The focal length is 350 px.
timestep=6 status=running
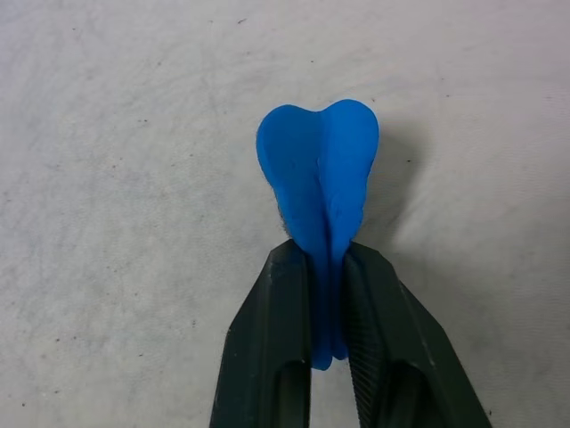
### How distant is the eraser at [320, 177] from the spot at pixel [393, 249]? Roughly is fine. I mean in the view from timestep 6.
Roughly 32 millimeters.

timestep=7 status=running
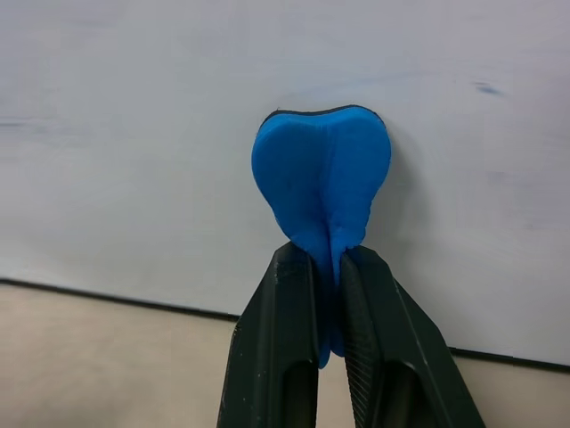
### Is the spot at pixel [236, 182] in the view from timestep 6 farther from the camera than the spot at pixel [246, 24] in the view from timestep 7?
Yes.

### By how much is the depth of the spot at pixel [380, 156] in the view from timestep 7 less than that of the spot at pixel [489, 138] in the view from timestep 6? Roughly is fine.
26 millimeters.

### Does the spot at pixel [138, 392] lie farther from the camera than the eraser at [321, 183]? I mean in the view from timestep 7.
Yes.

